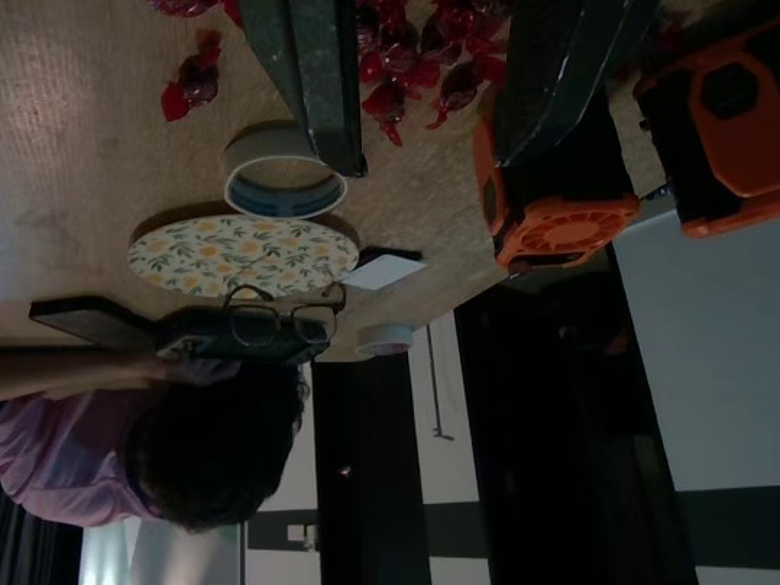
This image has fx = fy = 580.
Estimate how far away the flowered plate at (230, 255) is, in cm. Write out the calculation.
Real size ≈ 18.8 cm
Opposite edges: (128, 255), (358, 255)
Apparent size = 358 − 128 = 230 px
Depth = focal length × real size ÷ apparent size = 580 × 18.8 ÷ 230 = 47.4 cm
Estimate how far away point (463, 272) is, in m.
0.609
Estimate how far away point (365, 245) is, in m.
0.515
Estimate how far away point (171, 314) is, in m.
0.646
